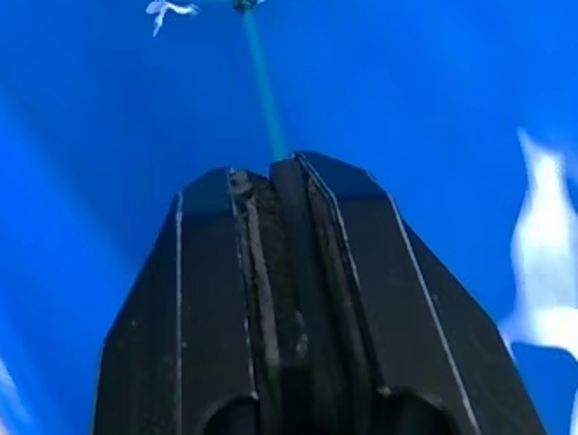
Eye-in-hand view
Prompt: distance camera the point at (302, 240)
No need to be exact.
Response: Somewhere near 7 centimetres.

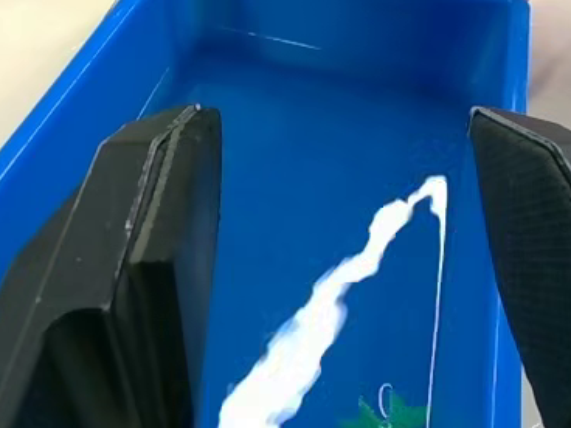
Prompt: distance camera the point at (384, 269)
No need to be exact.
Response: Somewhere near 26 centimetres.

